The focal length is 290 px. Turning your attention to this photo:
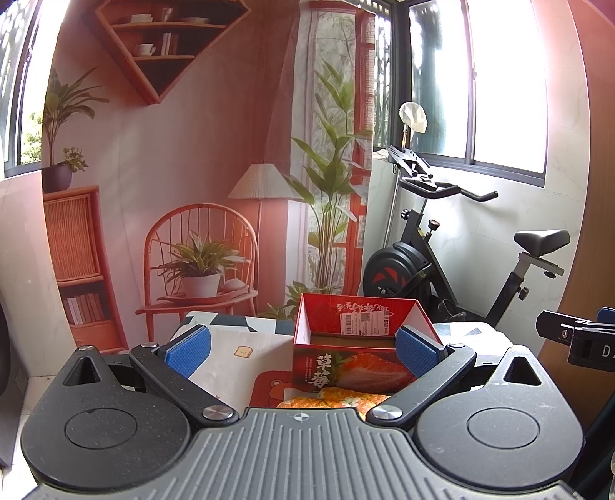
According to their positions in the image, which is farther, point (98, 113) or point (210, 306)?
point (210, 306)

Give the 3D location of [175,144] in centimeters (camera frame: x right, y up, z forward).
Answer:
(-39.3, 35.6, 78.0)

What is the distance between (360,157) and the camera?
1.124 m

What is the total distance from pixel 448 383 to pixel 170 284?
98.5cm

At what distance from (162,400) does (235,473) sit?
1.20 inches

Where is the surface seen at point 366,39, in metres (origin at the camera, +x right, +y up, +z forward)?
(0.280, 0.951, 0.953)

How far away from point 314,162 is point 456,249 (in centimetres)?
93.3

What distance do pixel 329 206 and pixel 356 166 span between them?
211mm

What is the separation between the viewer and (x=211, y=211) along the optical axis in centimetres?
91.4

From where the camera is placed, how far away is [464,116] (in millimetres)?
1350

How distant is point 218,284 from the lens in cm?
101.0

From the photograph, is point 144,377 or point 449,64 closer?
point 144,377

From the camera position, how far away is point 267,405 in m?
0.525

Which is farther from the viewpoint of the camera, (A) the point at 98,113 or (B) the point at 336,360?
(A) the point at 98,113

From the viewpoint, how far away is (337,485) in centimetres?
3.9

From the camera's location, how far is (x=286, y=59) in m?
0.844

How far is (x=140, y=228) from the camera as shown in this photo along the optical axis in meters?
0.810

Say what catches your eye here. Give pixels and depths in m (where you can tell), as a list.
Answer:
- red box (358, 346)
- desk (231, 354): 0.672 m
